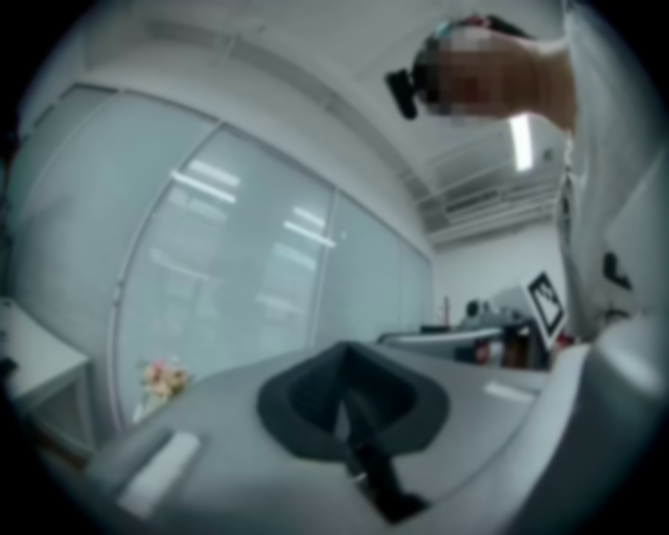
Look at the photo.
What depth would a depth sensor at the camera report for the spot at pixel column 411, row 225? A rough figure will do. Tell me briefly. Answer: Maybe 2.1 m.
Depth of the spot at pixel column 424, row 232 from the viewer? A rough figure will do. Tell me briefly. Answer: 2.4 m.
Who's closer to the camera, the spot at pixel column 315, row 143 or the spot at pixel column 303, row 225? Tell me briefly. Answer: the spot at pixel column 303, row 225
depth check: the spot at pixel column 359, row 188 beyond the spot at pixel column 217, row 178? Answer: yep
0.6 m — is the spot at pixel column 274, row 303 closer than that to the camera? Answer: nope
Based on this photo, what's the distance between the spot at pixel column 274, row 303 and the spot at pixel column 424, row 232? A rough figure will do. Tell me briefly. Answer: Around 2.6 m.
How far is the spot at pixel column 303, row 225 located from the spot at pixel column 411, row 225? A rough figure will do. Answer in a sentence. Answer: That's roughly 1.7 m.
